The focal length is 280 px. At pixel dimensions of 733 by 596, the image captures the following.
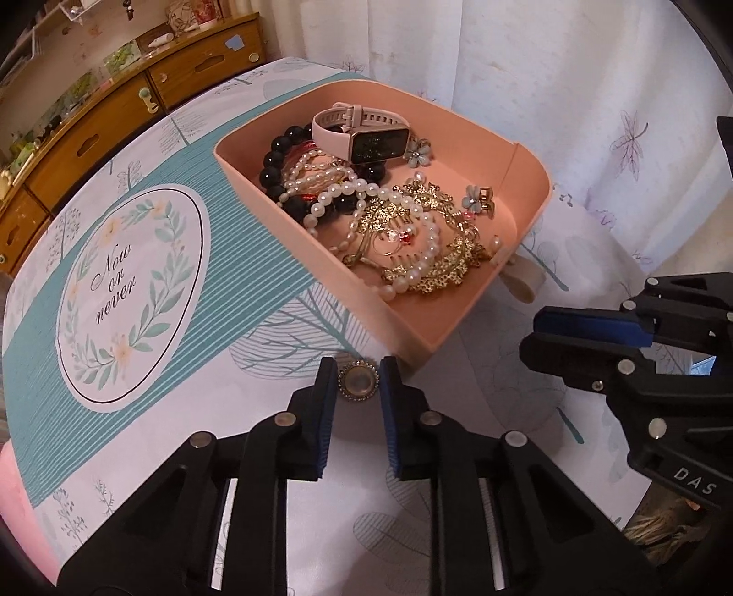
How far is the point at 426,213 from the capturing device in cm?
15.6

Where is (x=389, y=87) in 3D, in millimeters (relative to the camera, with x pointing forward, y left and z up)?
(167, -22, 146)

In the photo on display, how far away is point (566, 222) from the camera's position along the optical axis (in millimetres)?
165

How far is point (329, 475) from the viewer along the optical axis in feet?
0.361

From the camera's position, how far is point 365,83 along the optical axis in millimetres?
175

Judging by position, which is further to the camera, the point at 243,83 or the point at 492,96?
the point at 243,83

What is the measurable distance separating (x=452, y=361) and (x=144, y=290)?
0.668ft

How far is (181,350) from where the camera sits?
139 mm

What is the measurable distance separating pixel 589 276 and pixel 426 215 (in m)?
0.124

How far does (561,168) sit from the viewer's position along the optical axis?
285 millimetres

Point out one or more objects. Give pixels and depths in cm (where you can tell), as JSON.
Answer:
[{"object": "round pearl brooch", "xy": [358, 382], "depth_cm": 12.5}, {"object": "white curtain", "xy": [573, 69]}, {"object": "pink watch", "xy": [362, 138], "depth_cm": 14.9}, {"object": "pink jewelry tray", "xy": [431, 337]}]

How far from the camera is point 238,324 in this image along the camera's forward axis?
0.145 meters

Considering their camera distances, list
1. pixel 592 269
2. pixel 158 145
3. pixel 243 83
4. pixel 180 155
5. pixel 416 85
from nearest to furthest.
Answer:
pixel 592 269, pixel 180 155, pixel 158 145, pixel 243 83, pixel 416 85

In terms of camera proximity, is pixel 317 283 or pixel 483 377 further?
pixel 317 283

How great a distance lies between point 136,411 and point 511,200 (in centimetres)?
27.8

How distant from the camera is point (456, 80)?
0.930 feet

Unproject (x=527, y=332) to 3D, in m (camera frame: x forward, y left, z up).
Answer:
(0.134, -0.093, -0.024)

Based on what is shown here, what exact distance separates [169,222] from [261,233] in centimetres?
9.1
